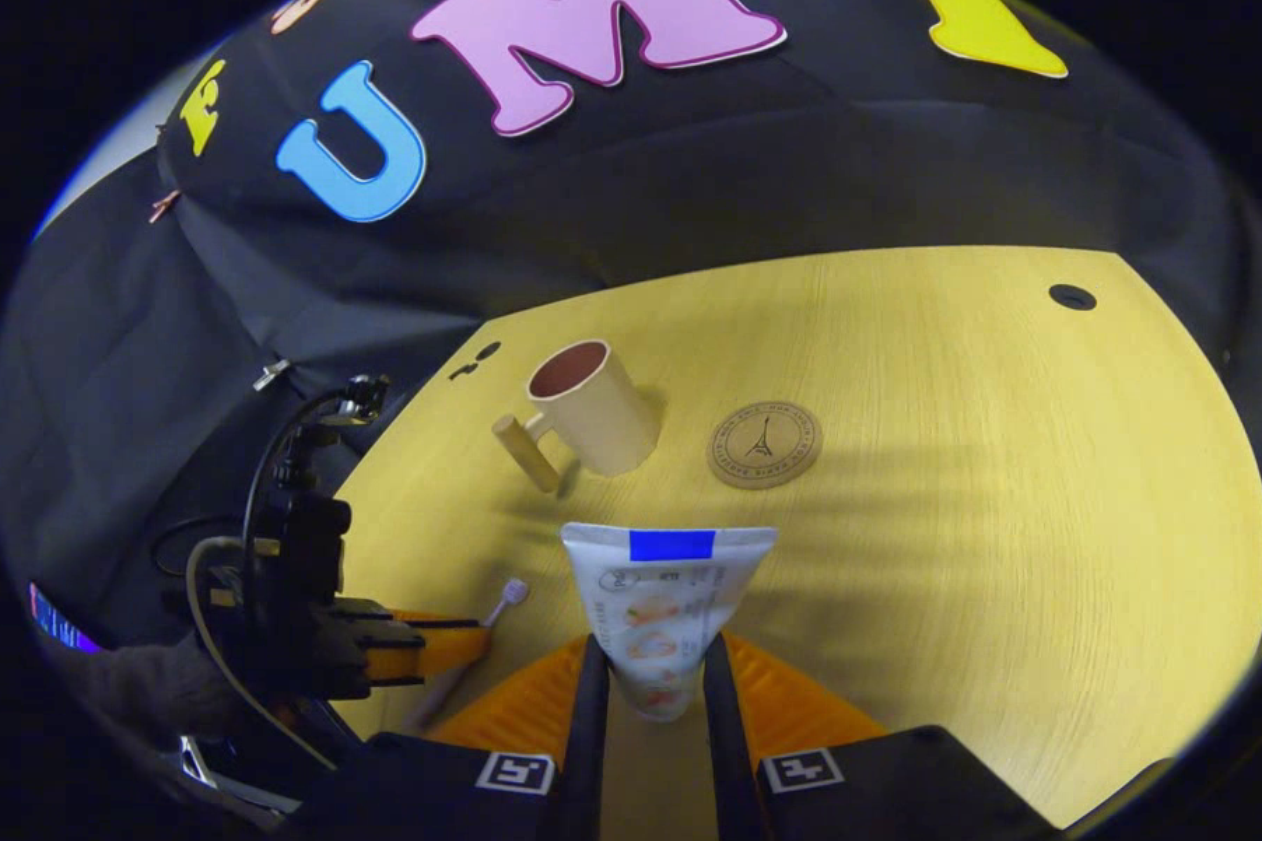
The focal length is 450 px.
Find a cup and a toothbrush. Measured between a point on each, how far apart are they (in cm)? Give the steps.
Cup: pixel (592, 406), depth ≈ 33.4 cm
Toothbrush: pixel (509, 598), depth ≈ 31.7 cm
Offset in the image plane ≈ 17.9 cm
Depth offset = 33.4 - 31.7 = 1.7 cm
Total distance = sqrt(offset in the image plane^2 + depth offset^2) = sqrt(17.9^2 + 1.7^2) = 18.0 cm
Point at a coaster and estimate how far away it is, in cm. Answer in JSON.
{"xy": [764, 444], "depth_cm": 32.7}
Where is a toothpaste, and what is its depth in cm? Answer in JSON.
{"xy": [666, 602], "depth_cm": 11.6}
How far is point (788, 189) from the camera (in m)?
0.421
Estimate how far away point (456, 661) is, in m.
0.254
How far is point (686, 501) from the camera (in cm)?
32.1
